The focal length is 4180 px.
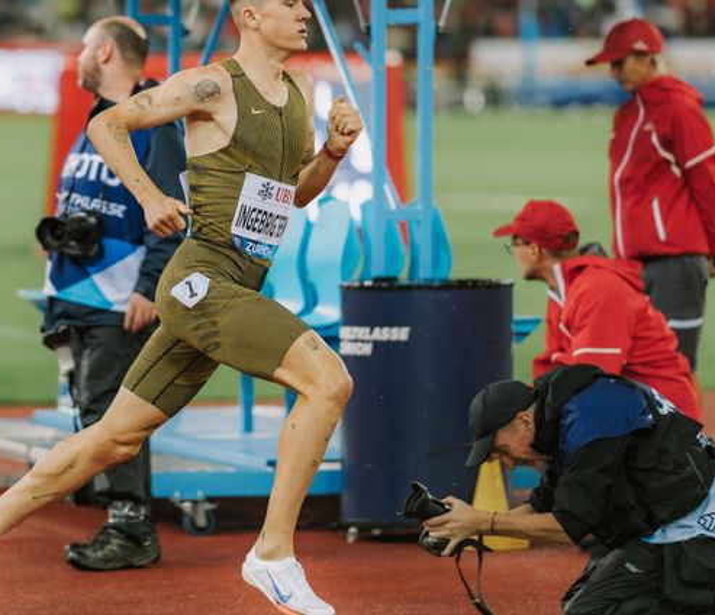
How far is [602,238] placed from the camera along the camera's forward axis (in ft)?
134

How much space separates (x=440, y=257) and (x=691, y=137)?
124 centimetres

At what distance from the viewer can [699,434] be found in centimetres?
1356

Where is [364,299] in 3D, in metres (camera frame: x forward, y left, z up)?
(16.86, -0.03, 0.03)

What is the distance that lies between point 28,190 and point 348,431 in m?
37.6

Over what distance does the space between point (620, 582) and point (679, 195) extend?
5216 mm

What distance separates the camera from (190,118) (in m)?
13.5

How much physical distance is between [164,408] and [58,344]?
130 inches

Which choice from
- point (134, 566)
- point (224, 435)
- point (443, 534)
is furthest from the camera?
point (224, 435)

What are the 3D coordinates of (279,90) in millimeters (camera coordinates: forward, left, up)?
(13763, 258, 714)

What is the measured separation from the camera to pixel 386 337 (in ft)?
55.2

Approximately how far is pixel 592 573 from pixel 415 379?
324 cm

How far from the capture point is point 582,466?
13.0 metres

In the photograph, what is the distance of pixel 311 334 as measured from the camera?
527 inches

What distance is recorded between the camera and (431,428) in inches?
662

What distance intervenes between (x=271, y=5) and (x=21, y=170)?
47552mm

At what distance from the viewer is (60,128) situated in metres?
28.8

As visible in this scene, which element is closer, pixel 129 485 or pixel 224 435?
pixel 129 485

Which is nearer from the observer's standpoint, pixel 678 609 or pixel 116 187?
pixel 678 609

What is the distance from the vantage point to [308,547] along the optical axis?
16888 millimetres

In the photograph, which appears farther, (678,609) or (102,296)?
(102,296)

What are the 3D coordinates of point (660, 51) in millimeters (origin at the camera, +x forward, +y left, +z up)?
(18225, -1320, 1115)

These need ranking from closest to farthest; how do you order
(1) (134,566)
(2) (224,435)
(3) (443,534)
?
(3) (443,534) → (1) (134,566) → (2) (224,435)
